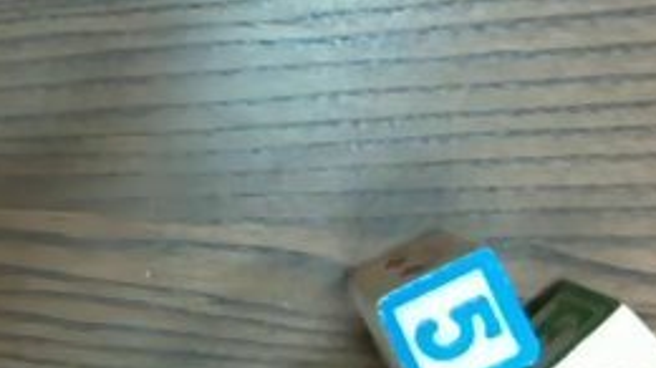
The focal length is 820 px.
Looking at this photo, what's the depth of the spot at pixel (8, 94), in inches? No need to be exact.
I'd say 8 in.
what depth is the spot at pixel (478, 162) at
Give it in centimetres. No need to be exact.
Roughly 23 cm.
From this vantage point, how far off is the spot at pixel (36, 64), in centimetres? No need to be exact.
Approximately 20 cm.
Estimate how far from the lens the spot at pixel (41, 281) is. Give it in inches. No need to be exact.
It's roughly 8 in from the lens.
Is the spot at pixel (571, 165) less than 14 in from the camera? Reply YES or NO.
YES
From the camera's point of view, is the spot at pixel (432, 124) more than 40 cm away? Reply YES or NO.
NO
